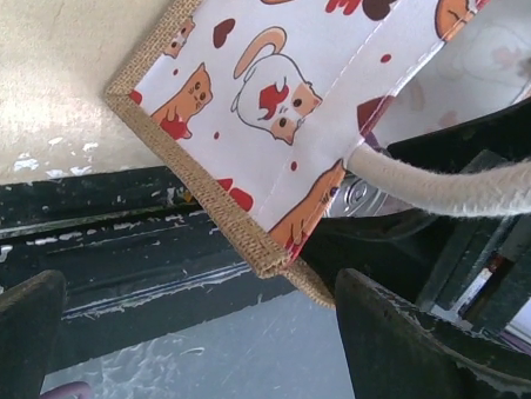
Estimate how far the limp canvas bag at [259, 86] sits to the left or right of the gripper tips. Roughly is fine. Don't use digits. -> Right two centimetres.
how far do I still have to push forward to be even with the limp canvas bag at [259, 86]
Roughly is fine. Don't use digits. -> Eight centimetres.
